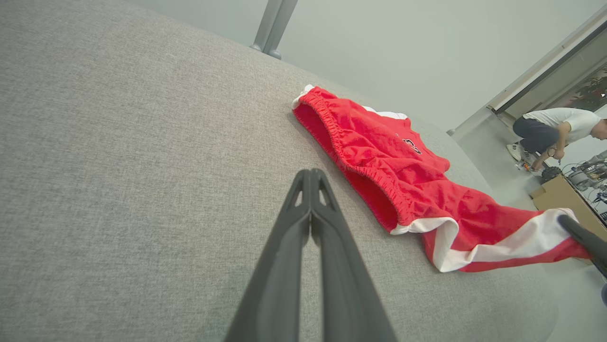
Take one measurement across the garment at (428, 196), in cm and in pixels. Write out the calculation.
Actual size ≈ 30.3 cm
Edges: (299, 121), (542, 262)
Size in pixels = √((542 - 299)² + (262 - 121)²) = 281 px
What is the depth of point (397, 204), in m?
0.223
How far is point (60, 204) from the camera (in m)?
0.134
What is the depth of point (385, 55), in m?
0.775
